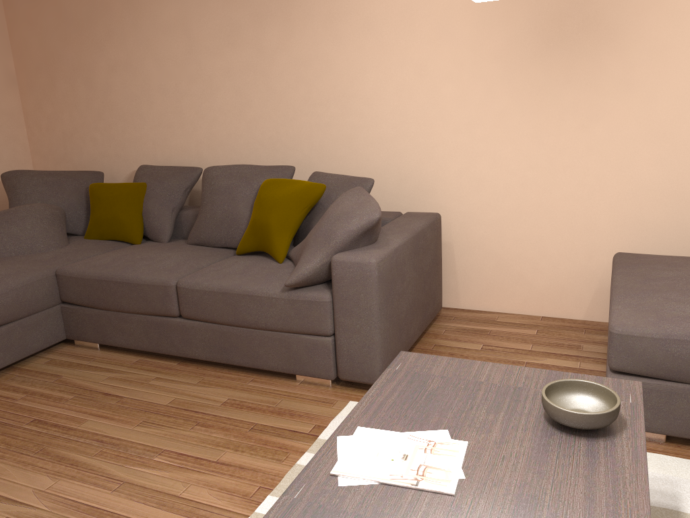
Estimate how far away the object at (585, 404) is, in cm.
179.4
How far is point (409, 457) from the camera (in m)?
1.668
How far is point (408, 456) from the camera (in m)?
1.651
